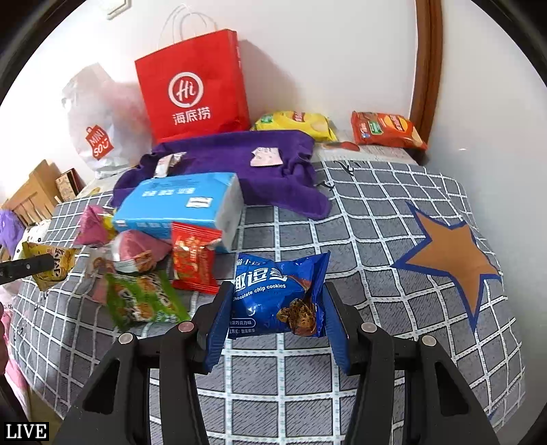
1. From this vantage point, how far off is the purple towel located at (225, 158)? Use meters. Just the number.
0.389
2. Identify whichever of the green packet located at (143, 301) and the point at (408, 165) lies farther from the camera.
point at (408, 165)
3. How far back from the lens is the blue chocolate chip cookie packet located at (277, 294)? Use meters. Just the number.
0.105
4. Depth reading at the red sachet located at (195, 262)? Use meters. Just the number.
0.187
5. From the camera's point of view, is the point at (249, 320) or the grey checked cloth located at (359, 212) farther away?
grey checked cloth located at (359, 212)
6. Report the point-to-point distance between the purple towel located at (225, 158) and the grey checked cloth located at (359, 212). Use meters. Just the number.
0.274
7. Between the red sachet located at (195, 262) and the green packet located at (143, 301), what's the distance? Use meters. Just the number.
0.063
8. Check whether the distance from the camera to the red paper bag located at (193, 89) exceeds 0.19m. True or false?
true
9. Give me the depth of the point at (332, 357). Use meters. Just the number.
0.142
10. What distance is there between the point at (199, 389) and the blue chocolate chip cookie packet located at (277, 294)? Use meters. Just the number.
0.120
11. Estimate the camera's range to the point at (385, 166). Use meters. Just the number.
0.334
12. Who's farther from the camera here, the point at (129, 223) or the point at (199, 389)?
point at (129, 223)
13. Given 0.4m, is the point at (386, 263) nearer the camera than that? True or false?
true
